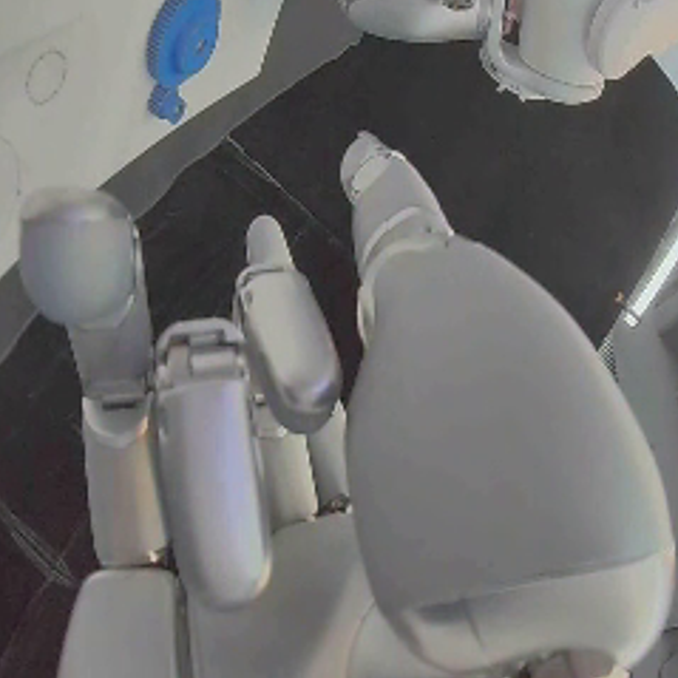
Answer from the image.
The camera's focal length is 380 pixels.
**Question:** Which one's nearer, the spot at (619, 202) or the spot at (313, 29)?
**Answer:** spot at (313, 29)

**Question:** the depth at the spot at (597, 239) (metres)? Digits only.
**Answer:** 0.93

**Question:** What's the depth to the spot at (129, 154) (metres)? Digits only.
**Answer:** 0.24

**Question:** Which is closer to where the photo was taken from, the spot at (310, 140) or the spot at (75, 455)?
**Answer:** spot at (75, 455)

